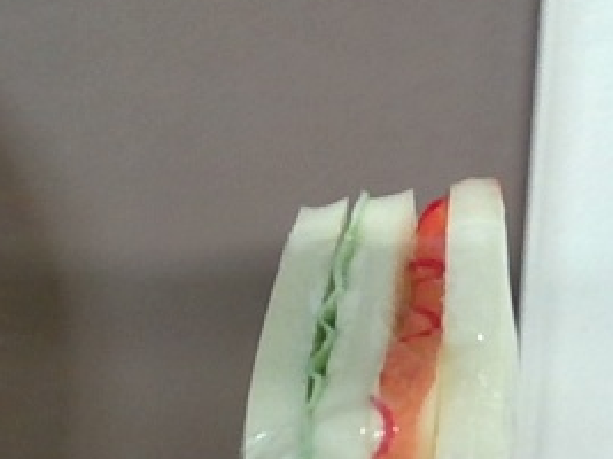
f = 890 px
The sandwich near (382, 432) sits 14.0cm from the camera.
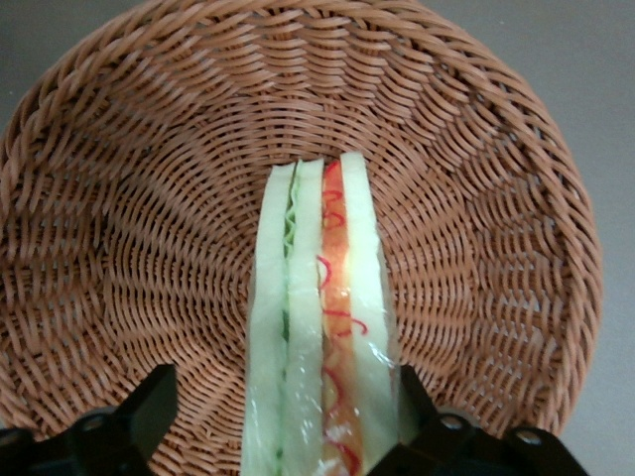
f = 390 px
The basket near (118, 228) sits 21.3cm from the camera.
